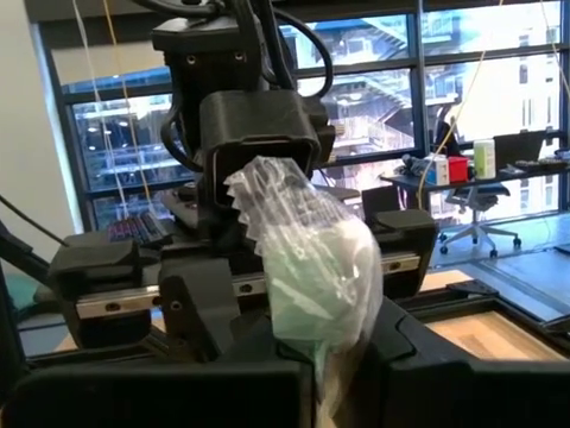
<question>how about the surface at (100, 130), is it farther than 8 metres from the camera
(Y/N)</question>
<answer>N</answer>
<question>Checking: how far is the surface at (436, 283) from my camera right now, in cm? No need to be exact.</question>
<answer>It's about 71 centimetres away.</answer>
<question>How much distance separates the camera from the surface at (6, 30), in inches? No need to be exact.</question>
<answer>About 116 inches.</answer>
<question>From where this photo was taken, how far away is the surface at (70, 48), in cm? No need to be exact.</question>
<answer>Close to 333 centimetres.</answer>
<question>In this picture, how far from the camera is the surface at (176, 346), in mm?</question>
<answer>It's 182 millimetres away.</answer>
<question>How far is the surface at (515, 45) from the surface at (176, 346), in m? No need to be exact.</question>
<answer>4.60 metres</answer>
